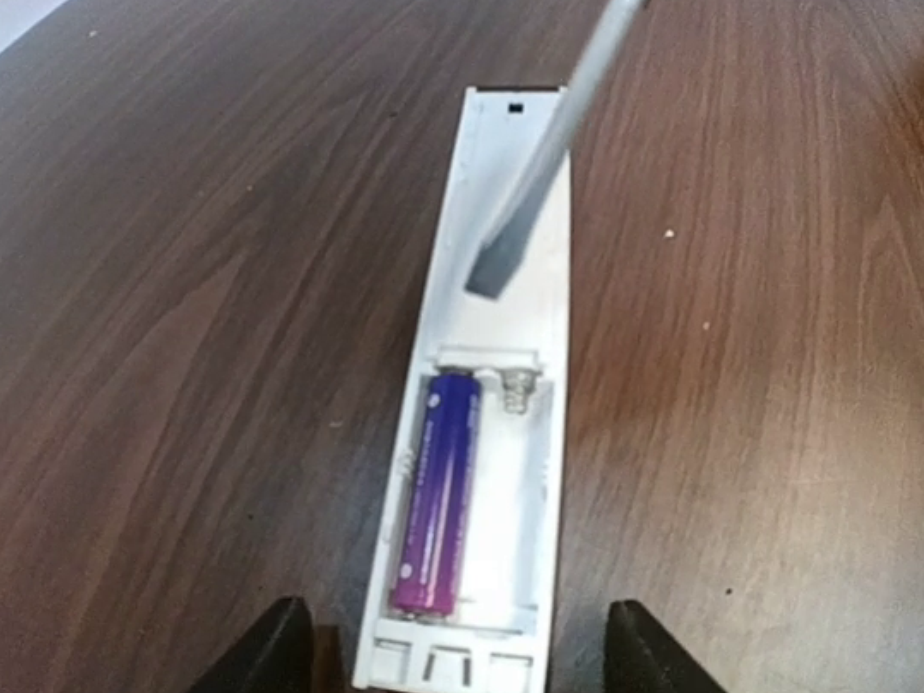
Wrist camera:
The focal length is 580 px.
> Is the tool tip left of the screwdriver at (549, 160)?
Yep
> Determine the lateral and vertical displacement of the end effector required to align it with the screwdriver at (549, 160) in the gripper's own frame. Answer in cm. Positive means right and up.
1.1, 7.7
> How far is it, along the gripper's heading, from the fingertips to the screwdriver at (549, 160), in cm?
1.2
